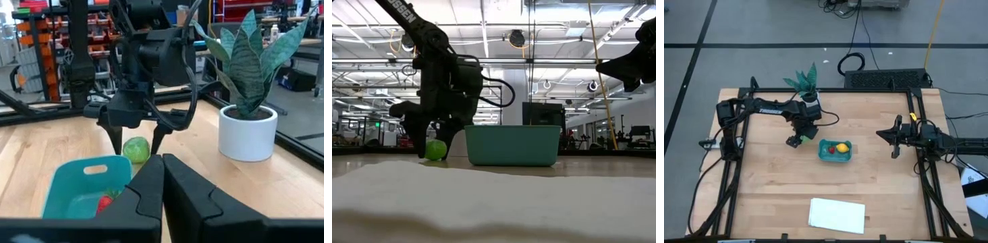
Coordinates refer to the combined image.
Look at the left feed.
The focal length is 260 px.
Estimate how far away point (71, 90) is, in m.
0.693
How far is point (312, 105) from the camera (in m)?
2.889
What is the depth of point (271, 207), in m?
0.337
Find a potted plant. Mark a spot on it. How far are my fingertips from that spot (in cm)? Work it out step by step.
Where the fingertips would meet: pixel (161, 164), depth ≈ 10.9 cm
Potted plant: pixel (248, 79), depth ≈ 39.5 cm
Ahead = object depth − fingertip depth = 39.5 − 10.9 = 28.6 cm
Right of the fingertips ≈ 16.1 cm
Down from the fingertips ≈ -8.1 cm
Total distance = √(ahead² + right² + down²) = √(28.6² + 16.1² + (-8.1)²) = 33.8 cm
